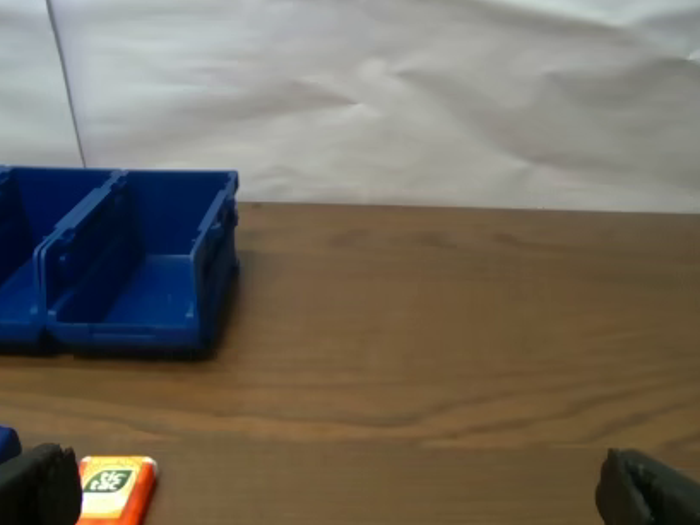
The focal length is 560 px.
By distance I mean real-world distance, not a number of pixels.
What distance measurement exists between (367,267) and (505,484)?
0.24 meters

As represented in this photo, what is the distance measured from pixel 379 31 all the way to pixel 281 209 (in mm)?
205

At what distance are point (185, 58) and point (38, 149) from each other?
0.19 m

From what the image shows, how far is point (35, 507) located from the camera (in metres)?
0.08

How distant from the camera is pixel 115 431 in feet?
1.06

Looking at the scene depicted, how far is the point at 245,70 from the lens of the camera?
1.811ft

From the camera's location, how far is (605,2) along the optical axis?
0.52 metres

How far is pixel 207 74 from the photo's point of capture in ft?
1.81

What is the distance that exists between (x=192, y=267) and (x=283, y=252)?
179 millimetres

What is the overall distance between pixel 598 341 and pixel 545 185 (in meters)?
0.24

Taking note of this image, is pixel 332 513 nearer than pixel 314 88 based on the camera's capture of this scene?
Yes

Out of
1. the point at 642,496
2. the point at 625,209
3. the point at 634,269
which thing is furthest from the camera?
the point at 625,209

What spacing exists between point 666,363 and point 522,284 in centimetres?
12.8

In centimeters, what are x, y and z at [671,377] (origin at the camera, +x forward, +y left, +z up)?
(38.3, -22.1, -7.9)

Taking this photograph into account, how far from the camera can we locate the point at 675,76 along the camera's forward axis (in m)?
0.55

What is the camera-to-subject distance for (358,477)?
0.30 metres

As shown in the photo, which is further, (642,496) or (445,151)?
(445,151)

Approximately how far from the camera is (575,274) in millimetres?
504

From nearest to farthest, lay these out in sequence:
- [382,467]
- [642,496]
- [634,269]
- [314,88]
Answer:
[642,496] < [382,467] < [634,269] < [314,88]

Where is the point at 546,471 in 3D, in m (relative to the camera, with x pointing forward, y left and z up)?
(0.308, -0.110, -0.116)

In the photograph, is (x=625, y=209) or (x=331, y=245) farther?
(x=625, y=209)

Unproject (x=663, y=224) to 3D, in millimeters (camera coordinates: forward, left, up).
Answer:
(601, -335, 40)

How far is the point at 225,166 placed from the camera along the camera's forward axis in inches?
23.63
